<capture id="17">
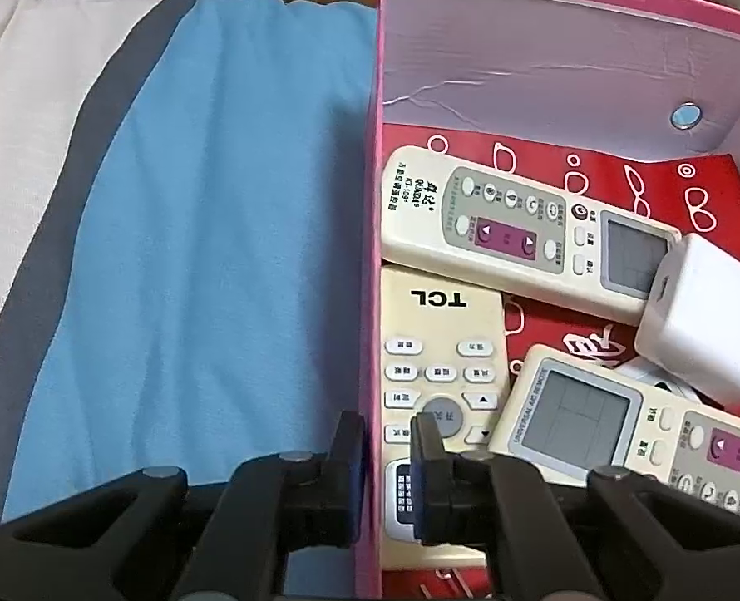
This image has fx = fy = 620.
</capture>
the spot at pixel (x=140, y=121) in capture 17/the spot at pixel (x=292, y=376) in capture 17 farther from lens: The spot at pixel (x=140, y=121) in capture 17.
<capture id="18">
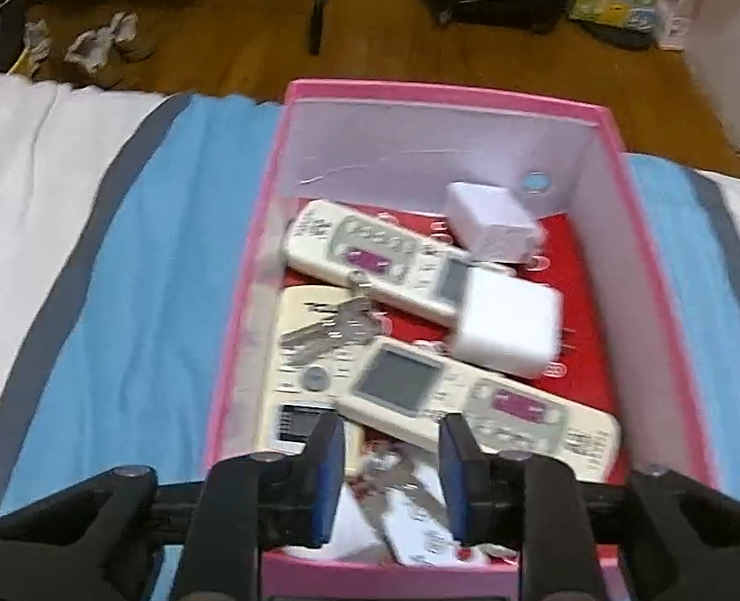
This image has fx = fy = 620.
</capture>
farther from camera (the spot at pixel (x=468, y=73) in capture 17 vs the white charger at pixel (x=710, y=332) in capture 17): The spot at pixel (x=468, y=73) in capture 17.
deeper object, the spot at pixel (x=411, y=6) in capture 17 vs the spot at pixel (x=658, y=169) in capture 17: The spot at pixel (x=658, y=169) in capture 17.
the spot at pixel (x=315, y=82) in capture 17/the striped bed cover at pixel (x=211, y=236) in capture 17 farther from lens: The spot at pixel (x=315, y=82) in capture 17.
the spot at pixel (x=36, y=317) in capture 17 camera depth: 24.9cm.
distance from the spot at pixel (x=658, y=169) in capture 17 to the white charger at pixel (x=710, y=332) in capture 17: 12.2cm.
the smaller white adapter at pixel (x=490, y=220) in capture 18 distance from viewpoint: 38.3cm.
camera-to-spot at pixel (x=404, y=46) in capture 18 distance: 138.6cm.
